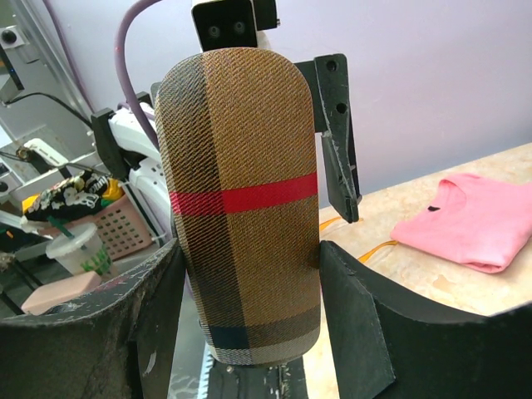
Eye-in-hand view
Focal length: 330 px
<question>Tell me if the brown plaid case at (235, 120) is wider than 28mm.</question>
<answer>Yes.</answer>
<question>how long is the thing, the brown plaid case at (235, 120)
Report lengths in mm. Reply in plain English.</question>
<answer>The maximum extent of the brown plaid case at (235, 120) is roughly 131mm.</answer>
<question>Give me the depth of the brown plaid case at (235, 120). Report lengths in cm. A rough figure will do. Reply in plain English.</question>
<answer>The estimated depth of the brown plaid case at (235, 120) from the camera is 12cm.</answer>
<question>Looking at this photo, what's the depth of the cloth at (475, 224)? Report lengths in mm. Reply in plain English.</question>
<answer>The depth of the cloth at (475, 224) is 561mm.</answer>
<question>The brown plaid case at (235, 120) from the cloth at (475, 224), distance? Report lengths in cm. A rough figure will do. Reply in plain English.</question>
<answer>The segment joining the brown plaid case at (235, 120) and the cloth at (475, 224) has a length of 59cm.</answer>
